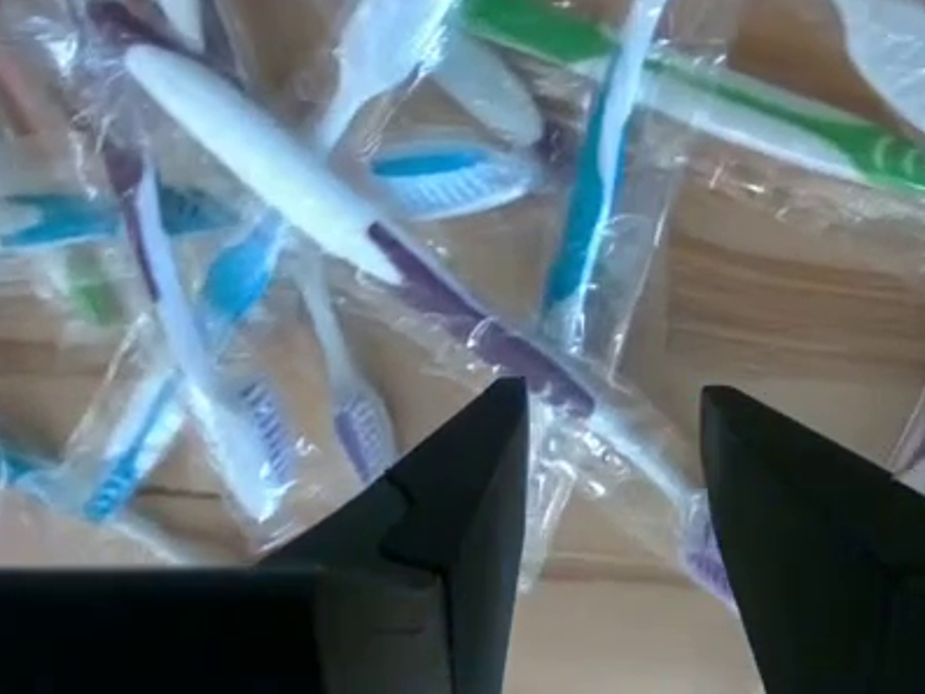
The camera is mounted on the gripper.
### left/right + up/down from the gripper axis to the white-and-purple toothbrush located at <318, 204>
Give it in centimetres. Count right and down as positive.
(-5.3, -2.0)

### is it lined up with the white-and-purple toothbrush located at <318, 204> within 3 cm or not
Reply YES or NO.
NO

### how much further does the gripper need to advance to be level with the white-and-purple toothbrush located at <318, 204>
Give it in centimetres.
4.2

